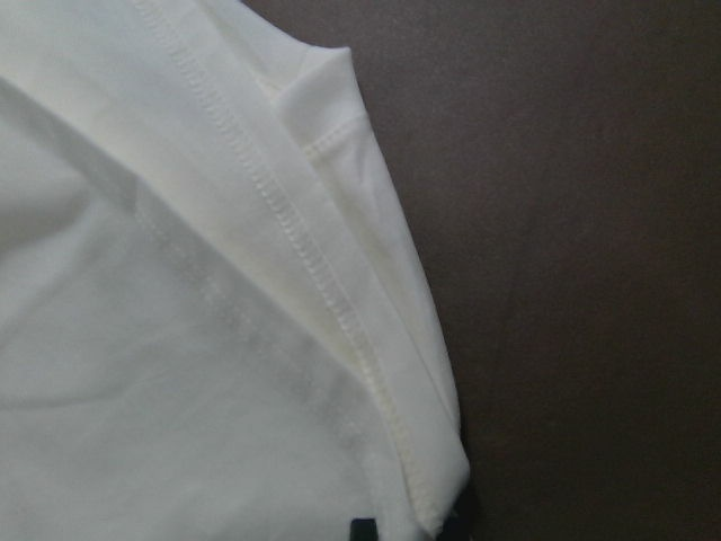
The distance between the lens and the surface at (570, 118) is 6.3 inches.
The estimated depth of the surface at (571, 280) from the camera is 6.1 inches.
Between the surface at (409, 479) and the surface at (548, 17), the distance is 5.9 inches.
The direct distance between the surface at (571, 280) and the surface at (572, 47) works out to 2.9 inches.
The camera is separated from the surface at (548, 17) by 6.5 inches.
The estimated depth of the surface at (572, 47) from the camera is 6.4 inches.
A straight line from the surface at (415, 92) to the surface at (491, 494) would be 5.0 inches long.
